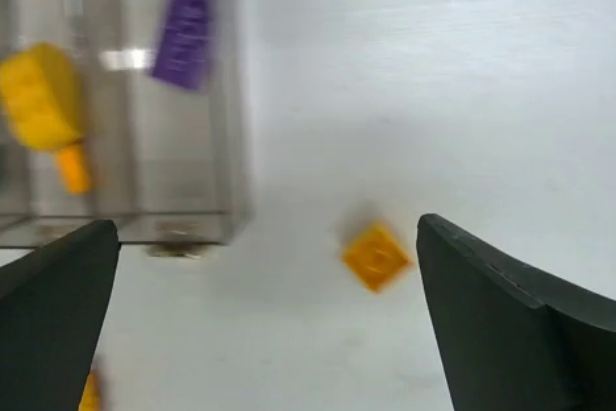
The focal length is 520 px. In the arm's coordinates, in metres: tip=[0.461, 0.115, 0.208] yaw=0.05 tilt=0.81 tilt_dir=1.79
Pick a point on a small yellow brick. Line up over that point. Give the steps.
Small yellow brick: at (375, 254)
Going straight down, the gripper lands at: (327, 169)
Offset right in the image ~ 0.030 m
Offset up in the image ~ -0.050 m
Image right, in the arm's axes = (cos(yaw), sin(yaw)) = (cos(0.05), sin(0.05)) = (0.999, 0.050)
Image up, in the arm's axes = (-sin(yaw), cos(yaw)) = (-0.050, 0.999)
Move = offset right * image right + offset up * image up = 0.030 * (0.999, 0.050) + (-0.050) * (-0.050, 0.999) = (0.032, -0.048) m
New position = tip + move = (0.461, 0.115) + (0.032, -0.048) = (0.493, 0.067) m
Distance to move = sqrt(0.032**2 + (-0.048)**2) = 0.058 m
Lined up before the move (within 0.02 m)? 0.058 >= 0.02, so no
